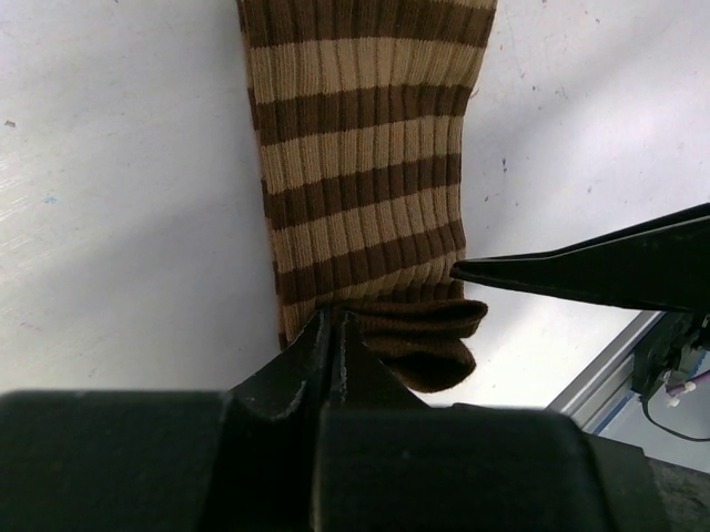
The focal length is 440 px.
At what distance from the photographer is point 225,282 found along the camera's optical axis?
5.11 inches

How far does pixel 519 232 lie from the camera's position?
20.5cm

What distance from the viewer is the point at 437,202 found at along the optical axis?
157 millimetres

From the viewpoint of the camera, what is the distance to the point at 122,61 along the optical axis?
0.098 m

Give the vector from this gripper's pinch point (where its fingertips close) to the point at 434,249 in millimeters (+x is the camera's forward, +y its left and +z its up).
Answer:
(7, -35, 24)

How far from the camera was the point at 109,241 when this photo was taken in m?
0.108

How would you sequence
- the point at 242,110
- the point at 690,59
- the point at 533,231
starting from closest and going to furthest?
1. the point at 242,110
2. the point at 533,231
3. the point at 690,59

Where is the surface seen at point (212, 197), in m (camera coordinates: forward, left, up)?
(0.119, 0.039, 0.020)

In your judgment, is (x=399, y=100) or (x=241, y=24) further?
(x=399, y=100)

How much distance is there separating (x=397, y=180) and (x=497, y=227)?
70 millimetres

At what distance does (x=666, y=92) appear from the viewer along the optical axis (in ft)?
0.785

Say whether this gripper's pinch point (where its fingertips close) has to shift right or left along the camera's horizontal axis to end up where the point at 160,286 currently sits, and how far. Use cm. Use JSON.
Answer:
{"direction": "left", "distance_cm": 4.7}

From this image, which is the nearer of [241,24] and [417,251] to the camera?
[241,24]

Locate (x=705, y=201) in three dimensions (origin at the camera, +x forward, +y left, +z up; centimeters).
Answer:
(32.5, -26.6, 5.1)

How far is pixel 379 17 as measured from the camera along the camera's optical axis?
125 mm

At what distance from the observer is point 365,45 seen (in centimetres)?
12.5

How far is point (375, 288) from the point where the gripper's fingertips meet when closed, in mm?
17

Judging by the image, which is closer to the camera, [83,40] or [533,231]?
[83,40]

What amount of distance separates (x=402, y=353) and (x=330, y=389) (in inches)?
2.95

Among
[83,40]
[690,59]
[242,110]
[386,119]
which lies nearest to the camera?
[83,40]

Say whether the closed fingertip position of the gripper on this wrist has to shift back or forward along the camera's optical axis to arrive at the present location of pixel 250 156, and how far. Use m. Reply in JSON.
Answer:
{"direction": "back", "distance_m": 0.028}

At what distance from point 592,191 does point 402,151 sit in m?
0.141

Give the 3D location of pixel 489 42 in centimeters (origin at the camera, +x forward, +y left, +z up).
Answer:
(15.7, -5.0, 8.2)

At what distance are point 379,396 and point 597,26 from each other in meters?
0.198

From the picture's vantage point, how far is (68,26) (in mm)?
91

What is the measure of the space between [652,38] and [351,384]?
24.2cm

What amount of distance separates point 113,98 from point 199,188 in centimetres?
2.9
